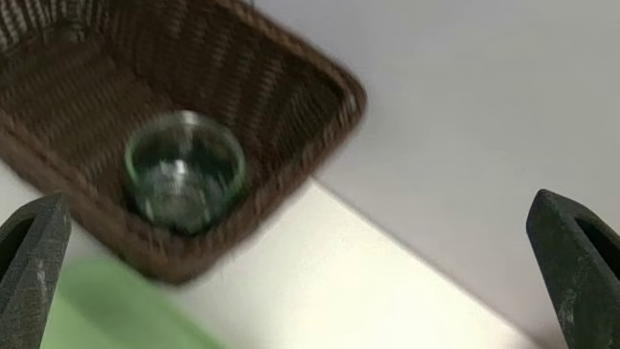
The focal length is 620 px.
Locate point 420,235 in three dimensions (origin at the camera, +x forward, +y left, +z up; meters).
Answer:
(0.475, -0.081, -0.047)

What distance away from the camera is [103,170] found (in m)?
0.437

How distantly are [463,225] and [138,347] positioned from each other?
0.237 meters

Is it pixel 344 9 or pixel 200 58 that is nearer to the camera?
pixel 344 9

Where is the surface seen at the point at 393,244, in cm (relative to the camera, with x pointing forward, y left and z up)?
(48.8, -6.3, -5.5)

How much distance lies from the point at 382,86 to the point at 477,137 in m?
0.070

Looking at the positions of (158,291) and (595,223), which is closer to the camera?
(595,223)

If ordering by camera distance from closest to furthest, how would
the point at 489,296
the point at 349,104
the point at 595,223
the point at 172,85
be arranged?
1. the point at 595,223
2. the point at 349,104
3. the point at 489,296
4. the point at 172,85

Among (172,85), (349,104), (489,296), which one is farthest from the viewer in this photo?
(172,85)

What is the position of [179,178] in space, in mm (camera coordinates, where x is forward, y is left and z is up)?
(438, 94, -3)

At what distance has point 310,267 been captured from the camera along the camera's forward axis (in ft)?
1.478

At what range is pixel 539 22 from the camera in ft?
1.152

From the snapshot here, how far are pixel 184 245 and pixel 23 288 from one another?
23.4cm

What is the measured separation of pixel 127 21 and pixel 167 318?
242mm

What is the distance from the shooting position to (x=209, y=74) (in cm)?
47.3

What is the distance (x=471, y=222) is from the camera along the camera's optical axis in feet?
1.451

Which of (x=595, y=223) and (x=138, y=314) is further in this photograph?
(x=138, y=314)

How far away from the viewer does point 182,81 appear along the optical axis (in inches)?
19.26

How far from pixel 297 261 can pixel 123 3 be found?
24.0 cm

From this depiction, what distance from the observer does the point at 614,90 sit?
34.7cm

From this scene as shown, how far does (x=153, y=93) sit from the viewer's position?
0.503m

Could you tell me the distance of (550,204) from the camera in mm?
118

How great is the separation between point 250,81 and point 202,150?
0.062 metres
